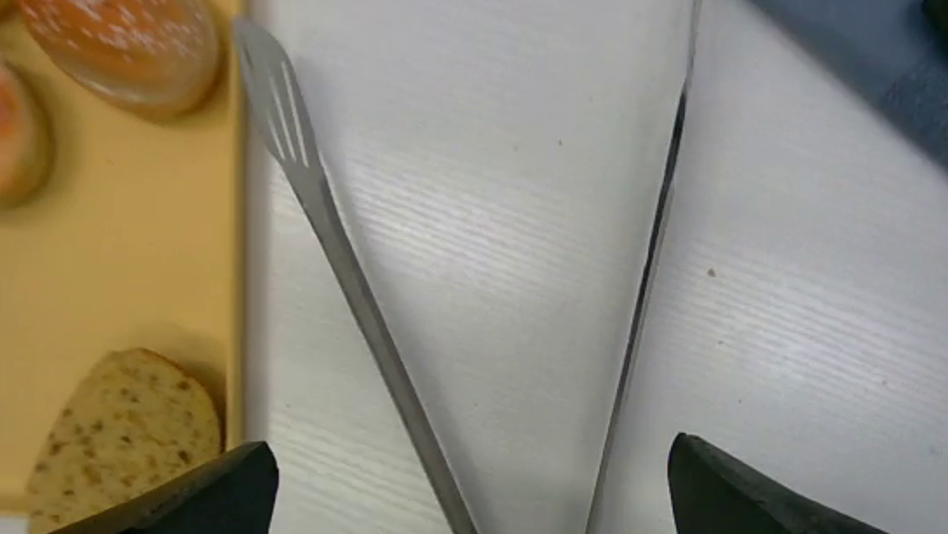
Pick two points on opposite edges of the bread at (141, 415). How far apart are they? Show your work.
Real size ≈ 7.4 cm
Edges: (34, 470), (200, 386)
Size in pixels = sqrt((200 - 34)^2 + (470 - 386)^2) = 186 px
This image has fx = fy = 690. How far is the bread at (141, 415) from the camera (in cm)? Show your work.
Distance from the camera = focal length * real size / size in pixels = 690 * 7.4 / 186 = 27.5 cm
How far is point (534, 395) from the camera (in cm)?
27.0
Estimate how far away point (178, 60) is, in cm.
25.7
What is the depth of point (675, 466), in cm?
14.7
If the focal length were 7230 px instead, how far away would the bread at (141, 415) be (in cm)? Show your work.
Distance from the camera = focal length * real size / size in pixels = 7230 * 7.4 / 186 = 287.6 cm
